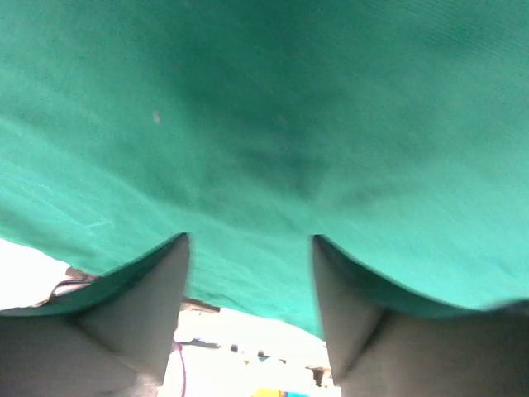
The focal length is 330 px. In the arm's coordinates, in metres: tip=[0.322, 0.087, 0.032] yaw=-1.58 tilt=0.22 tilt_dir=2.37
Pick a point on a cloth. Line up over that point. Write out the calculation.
Cloth: at (252, 126)
Where the gripper would land: (258, 205)
Error right in the picture ≈ -0.002 m
Error up in the picture ≈ 0.057 m
Picture right, in the arm's axes = (cos(yaw), sin(yaw)) = (cos(-1.58), sin(-1.58)) = (-0.009, -1.000)
Picture up, in the arm's axes = (-sin(yaw), cos(yaw)) = (1.000, -0.009)
Move = error right × picture right + error up × picture up = -0.002 × (-0.009, -1.000) + 0.057 × (1.000, -0.009) = (0.057, 0.001) m
Goal = tip + move = (0.322, 0.087) + (0.057, 0.001) = (0.379, 0.088) m
Length of the move = √(0.057² + 0.001²) = 0.057 m
Lined up before the move (within 0.02 m)? 0.057 ≥ 0.02, so no
